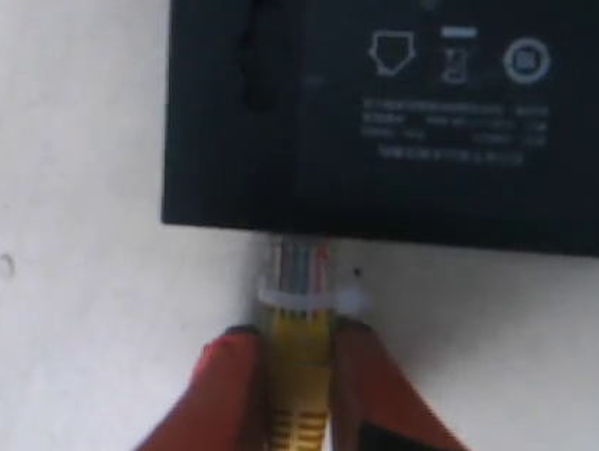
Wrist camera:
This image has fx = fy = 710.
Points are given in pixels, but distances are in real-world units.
### Please compute the straight-line distance between the spot at (478, 200) and the spot at (39, 282). A rough figure will do.
Around 0.08 metres.

### Please compute the straight-line distance between the spot at (227, 155) and the spot at (566, 245). A rough figure will do.
Around 0.05 metres.

### Please compute the straight-line distance between the spot at (227, 263) and the spot at (88, 55). A rough figure will do.
Around 0.04 metres.

### The spot at (88, 55) or the spot at (227, 155): which one is farther away from the camera?
The spot at (88, 55).

### Say the depth of the spot at (39, 282). A rough figure will do.
Around 0.13 metres.

### Camera distance of the spot at (566, 245)? A rough figure will do.
Around 0.10 metres.

### Is the separation between the spot at (491, 158) and the camera under 0.071 metres? (yes/no)
No.

